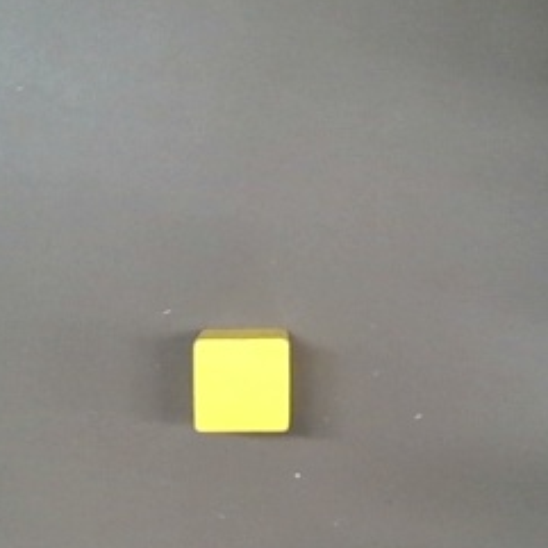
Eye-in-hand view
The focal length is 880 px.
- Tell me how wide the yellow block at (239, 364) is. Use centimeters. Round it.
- 5 cm
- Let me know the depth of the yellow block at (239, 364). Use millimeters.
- 461 mm
